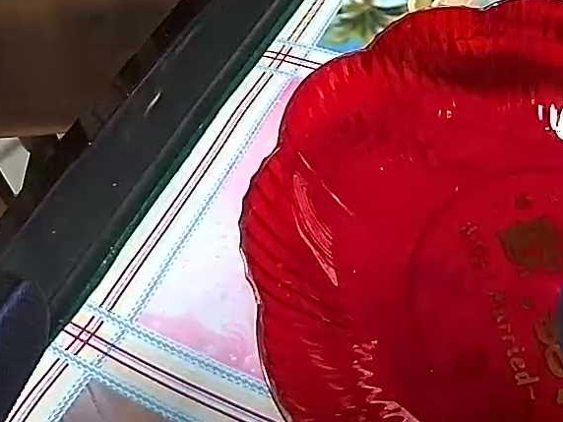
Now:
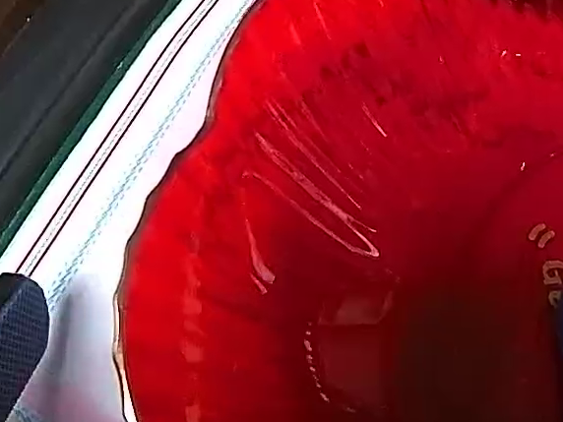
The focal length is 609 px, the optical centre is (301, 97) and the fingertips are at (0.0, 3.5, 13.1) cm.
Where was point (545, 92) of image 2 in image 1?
[475, 142]
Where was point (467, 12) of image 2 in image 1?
[422, 92]
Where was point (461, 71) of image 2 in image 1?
[418, 129]
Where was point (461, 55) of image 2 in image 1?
[419, 119]
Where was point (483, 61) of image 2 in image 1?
[433, 123]
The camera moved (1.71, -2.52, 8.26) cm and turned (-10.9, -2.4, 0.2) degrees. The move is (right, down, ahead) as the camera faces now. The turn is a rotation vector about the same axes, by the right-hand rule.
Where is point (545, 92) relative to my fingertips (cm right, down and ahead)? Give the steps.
Same point in image 1: (475, 142)
Lens distortion: significant, but it mostly cancels in the depth
With the camera's turn undone = (475, 142) rotated by (10.9, 2.4, -0.2) degrees = (504, 25)
Shift in y = 25 - 92 = -67 px
Pixels from centre = 25 - 97 = -72 px
Depth = (focal length · move down - pixels from centre · move ahead) / shift = (609 · (-2.52) - (-72) · 8.26) / (-67) = (-1534.68 - (-594.72)) / (-67) = -939.96 / (-67) = 14.0 cm
Right of the camera ≈ 6.0 cm
Down from the camera ≈ -0.1 cm
From the fingertips = (right, down, depth) - fingertips = (6.0, -0.1, 14.0) - (0.0, 3.5, 13.1) = (6.0, -3.6, 0.9) cm
Between the fingers? no
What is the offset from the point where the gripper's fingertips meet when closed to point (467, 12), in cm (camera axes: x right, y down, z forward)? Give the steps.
Same point in image 1: (422, 92)
Lens distortion: too large to triangulate
Depth by eye ≈ 13.6 cm
Right of the camera = (x - centre x) · depth / focal length = (467 - 301) · 13.6 / 609 = 3.7 cm
Down from the camera = (y - centre y) · depth / focal length = (12 - 97) · 13.6 / 609 = -1.9 cm
From the fingertips = (right, down, depth) - fingertips = (3.7, -1.9, 13.6) - (0.0, 3.5, 13.1) = (3.7, -5.4, 0.5) cm
Between the fingers? no
